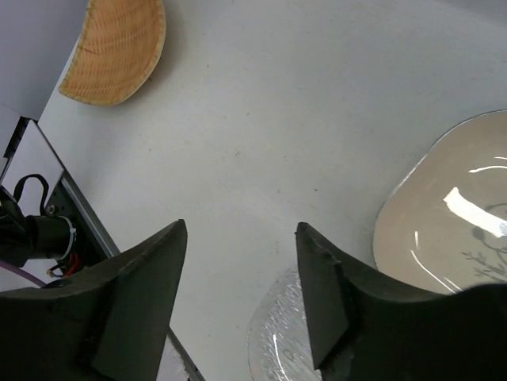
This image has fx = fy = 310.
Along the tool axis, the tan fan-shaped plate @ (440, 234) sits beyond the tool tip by 3.7 centimeters.
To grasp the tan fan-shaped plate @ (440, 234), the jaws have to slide right.
